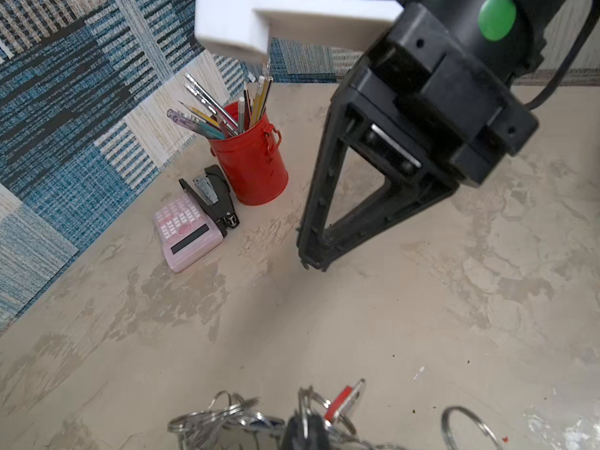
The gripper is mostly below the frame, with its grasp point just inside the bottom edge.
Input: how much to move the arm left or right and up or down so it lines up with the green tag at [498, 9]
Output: Right by 79 mm; up by 107 mm
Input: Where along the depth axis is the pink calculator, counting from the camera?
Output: 490 mm
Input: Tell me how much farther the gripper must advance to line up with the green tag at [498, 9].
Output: 90 mm
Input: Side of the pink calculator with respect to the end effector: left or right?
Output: Left
